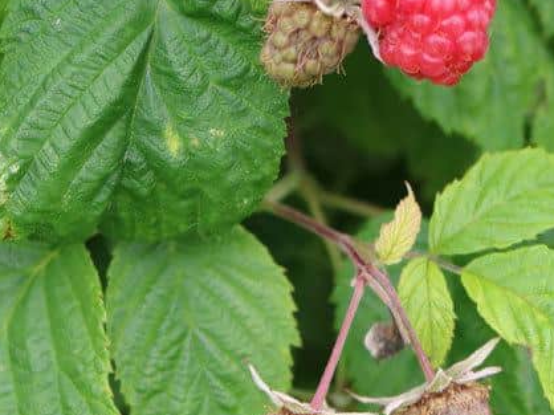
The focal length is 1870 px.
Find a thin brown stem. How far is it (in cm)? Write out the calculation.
Pixel: (362, 269)
Opposite edges: (275, 200), (434, 375)
Size in the image = √((434 − 275)² + (375 − 200)²) = 236 px
True size ≈ 3.4 cm
Depth = focal length × true size ÷ size in the image = 1870 × 3.4 ÷ 236 = 26.9 cm
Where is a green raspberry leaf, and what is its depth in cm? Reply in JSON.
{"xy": [126, 76], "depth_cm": 25.8}
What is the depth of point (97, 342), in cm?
28.0
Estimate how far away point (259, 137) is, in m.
0.258
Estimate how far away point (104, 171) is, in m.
0.259
